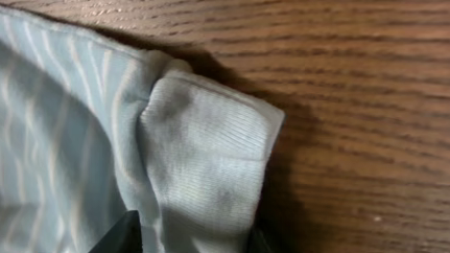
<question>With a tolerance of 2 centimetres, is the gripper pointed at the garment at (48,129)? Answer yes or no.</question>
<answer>No.</answer>
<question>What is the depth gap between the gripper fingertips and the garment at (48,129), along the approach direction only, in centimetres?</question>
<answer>2.9</answer>
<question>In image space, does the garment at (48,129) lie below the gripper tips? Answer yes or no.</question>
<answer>No.</answer>
